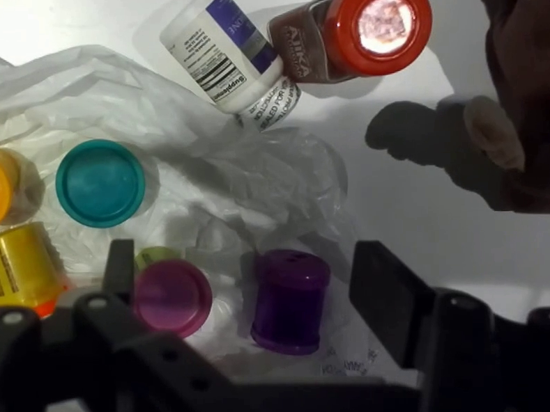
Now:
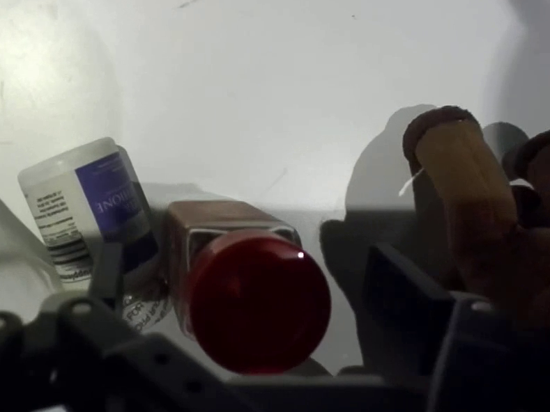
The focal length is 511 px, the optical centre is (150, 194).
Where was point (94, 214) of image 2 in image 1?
[229, 36]
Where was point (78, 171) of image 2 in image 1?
[208, 9]
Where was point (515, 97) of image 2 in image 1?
out of view
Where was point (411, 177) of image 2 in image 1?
out of view
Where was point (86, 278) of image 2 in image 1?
[239, 85]
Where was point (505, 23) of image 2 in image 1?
out of view
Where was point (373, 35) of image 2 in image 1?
out of view
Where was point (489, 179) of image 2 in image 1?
out of view
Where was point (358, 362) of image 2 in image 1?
[451, 93]
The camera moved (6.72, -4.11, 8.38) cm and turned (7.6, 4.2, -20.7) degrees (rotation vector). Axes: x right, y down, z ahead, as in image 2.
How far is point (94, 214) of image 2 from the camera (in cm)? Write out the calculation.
Same point in image 1: (229, 36)
Lens distortion: small
Without the rotation = (229, 36) rotated by (-7.6, -4.2, 20.7) degrees = (227, 137)
Shift in x = 227 - 94 = 133 px
Pixels from centre = 227 - 150 = 77 px
Depth = (focal length * move right - pixels from centre * move ahead) / shift = (511 * 6.72 - 77 * 8.38) / 133 = (3433.92 - 645.26) / 133 = 2788.66 / 133 = 21.0 cm
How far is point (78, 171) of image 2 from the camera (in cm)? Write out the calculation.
Same point in image 1: (208, 9)
Lens distortion: small
Without the rotation = (208, 9) rotated by (-7.6, -4.2, 20.7) degrees = (217, 107)
Shift in x = 217 - 78 = 139 px
Pixels from centre = 217 - 150 = 67 px
Depth = (focal length * move right - pixels from centre * move ahead) / shift = (511 * 6.72 - 67 * 8.38) / 139 = (3433.92 - 561.46) / 139 = 2872.46 / 139 = 20.7 cm
